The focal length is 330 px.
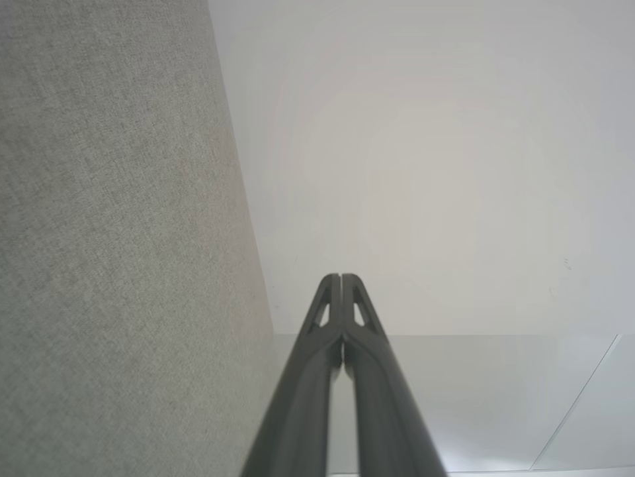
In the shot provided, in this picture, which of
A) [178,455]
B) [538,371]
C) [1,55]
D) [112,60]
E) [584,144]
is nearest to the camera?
[1,55]

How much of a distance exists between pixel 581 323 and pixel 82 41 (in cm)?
89.9

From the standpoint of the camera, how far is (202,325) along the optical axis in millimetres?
285

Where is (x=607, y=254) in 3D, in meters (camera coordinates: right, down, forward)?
(0.571, 0.033, 0.578)

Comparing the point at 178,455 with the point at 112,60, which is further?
the point at 178,455

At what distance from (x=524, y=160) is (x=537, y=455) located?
0.98 m

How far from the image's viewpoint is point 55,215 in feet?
0.49

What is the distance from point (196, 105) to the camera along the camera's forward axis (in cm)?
27.6

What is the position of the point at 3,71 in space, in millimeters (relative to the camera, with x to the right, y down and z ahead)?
(-121, -64, 124)

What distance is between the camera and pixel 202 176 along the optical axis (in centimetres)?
28.6

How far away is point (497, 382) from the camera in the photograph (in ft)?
2.60

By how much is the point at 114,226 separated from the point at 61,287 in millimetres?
42

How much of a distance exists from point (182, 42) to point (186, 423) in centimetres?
30.1

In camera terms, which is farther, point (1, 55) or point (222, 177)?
point (222, 177)

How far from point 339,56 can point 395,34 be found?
88 millimetres

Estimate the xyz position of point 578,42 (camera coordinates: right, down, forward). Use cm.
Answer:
(38.2, -28.9, 41.9)

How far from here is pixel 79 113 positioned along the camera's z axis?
15.9 cm

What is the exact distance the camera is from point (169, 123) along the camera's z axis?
23.6cm

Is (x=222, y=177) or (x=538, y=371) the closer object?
(x=222, y=177)

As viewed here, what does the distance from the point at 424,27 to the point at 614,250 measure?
55.7 cm

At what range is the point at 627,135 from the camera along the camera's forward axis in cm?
47.1

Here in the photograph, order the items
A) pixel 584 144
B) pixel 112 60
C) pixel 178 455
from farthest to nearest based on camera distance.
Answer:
pixel 584 144, pixel 178 455, pixel 112 60

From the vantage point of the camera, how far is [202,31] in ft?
0.96
